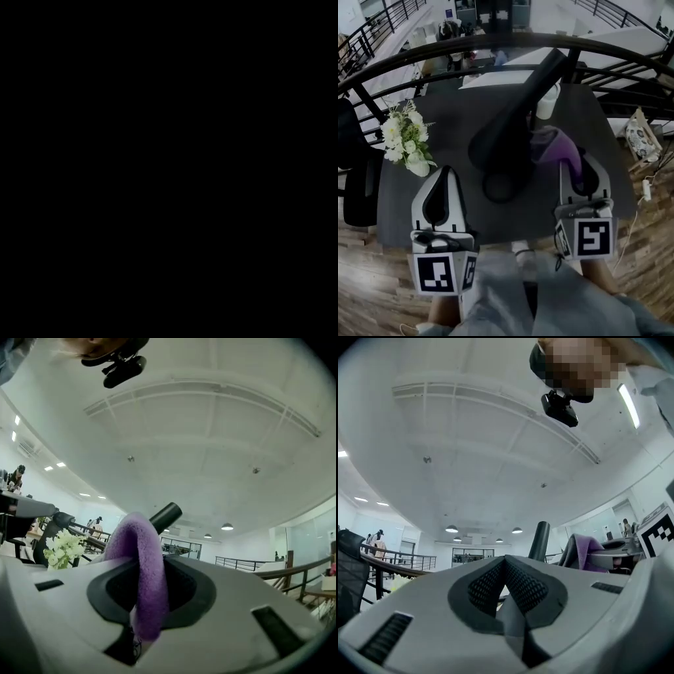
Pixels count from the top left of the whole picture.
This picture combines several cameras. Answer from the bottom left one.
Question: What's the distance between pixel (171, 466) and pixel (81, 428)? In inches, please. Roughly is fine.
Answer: 110 in.

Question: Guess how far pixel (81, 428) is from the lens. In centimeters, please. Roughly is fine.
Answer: 144 cm.

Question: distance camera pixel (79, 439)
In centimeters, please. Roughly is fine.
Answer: 154 cm.

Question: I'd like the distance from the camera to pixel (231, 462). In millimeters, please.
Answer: 2554 mm.

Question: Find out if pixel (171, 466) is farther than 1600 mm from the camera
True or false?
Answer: True.

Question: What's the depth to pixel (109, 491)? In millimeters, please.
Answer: 3141 mm.

